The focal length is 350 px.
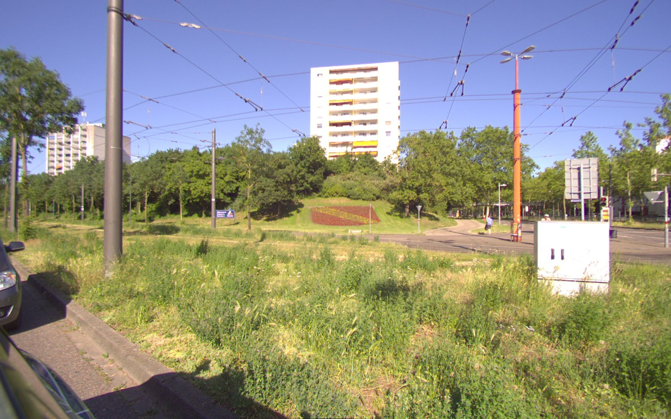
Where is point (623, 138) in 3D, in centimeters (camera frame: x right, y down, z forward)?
(3721, -859, 4423)

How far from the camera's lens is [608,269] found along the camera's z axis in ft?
20.4

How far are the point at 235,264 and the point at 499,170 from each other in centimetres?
7891

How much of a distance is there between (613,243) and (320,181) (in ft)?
156

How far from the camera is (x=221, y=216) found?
45300 mm

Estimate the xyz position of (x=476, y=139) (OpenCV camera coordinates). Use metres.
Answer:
(29.93, -13.69, 71.53)

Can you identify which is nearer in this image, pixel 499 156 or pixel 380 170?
pixel 380 170

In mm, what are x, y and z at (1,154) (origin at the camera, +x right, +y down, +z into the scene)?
(-22604, -3593, 23987)

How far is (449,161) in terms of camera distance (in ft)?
233

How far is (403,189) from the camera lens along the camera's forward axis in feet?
150

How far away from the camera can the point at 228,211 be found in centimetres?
4587

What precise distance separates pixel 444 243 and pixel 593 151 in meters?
44.6

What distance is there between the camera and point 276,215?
4911 cm

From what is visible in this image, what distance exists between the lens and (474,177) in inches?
2825

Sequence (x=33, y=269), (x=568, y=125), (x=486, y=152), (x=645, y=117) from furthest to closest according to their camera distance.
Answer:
(x=486, y=152)
(x=645, y=117)
(x=568, y=125)
(x=33, y=269)

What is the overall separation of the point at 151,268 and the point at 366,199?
4649 centimetres

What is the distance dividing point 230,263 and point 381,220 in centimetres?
3950

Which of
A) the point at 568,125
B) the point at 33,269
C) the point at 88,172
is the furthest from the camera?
the point at 88,172

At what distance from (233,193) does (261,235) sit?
3732 cm

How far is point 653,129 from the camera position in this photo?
36.2 m

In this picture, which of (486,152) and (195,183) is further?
(486,152)

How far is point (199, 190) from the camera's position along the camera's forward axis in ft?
168

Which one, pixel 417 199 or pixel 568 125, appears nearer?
pixel 568 125
